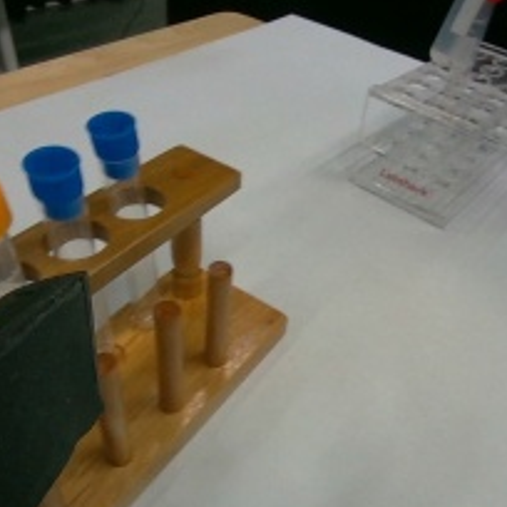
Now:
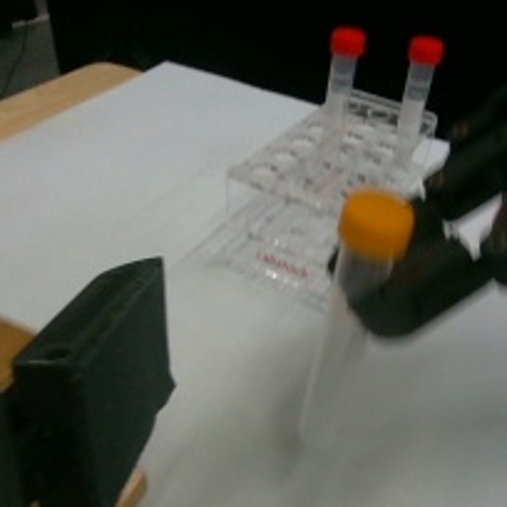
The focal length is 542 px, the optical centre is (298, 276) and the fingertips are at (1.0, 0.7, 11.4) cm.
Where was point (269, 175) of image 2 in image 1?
[407, 98]
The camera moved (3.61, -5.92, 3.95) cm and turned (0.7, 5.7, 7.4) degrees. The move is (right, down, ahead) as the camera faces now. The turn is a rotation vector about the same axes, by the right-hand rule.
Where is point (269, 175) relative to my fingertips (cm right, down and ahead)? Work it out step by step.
Same point in image 1: (407, 98)
Lens distortion: small
With the camera's turn undone = (407, 98) rotated by (-0.7, -5.7, -7.4) degrees = (329, 99)
Parallax in y = 99 − 175 = -76 px
Pixels from centre = 99 − 276 = -177 px
Depth = (focal length × move down − pixels from centre × move ahead) ÷ parallax = (542 × (-5.92) − (-177) × 3.95) ÷ (-76) = (-3208.64 − (-699.15)) ÷ (-76) = -2509.49 ÷ (-76) = 33.0 cm
Right of the camera = (x − centre x) × depth ÷ focal length = (269 − 298) × 33.0 ÷ 542 = -1.8 cm
Down from the camera = (y − centre y) × depth ÷ focal length = (175 − 276) × 33.0 ÷ 542 = -6.1 cm
From the fingertips = (right, down, depth) − fingertips = (-1.8, -6.1, 33.0) − (1.0, 0.7, 11.4) = (-2.8, -6.8, 21.6) cm
Would the fingertips close on that exact spot? no
